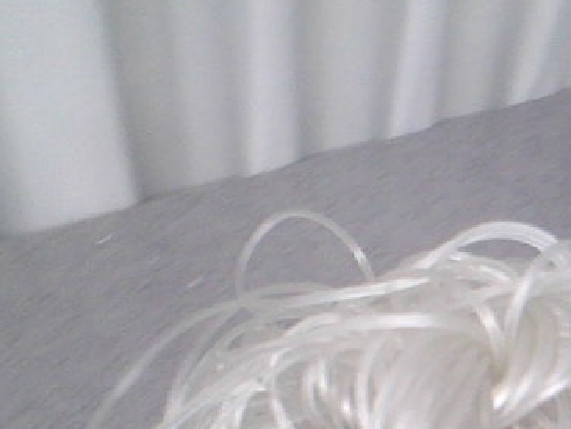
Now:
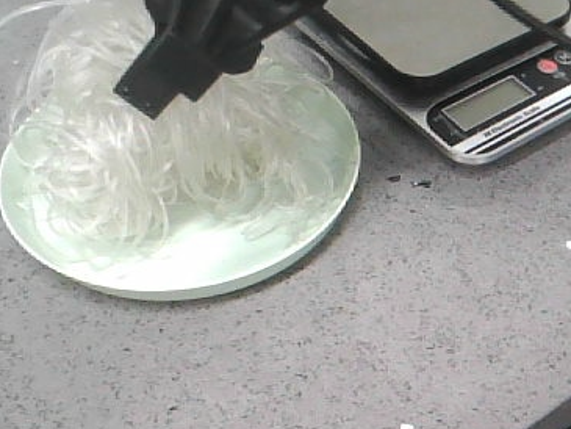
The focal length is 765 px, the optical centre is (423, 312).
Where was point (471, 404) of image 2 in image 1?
out of view
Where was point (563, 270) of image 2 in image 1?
out of view
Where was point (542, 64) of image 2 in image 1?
out of view
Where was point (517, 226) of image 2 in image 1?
out of view
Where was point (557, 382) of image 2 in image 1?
out of view
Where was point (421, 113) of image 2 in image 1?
out of view
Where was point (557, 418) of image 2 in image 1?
out of view
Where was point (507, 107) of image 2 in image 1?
out of view
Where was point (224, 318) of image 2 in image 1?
out of view
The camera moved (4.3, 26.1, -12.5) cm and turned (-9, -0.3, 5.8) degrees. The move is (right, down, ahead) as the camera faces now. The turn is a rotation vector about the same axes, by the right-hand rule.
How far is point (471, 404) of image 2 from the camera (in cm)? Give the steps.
Same point in image 1: out of view, so can't triangulate
Estimated depth ≈ 34.0 cm
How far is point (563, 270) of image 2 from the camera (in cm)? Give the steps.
Same point in image 1: out of view, so can't triangulate
Estimated depth ≈ 39.0 cm
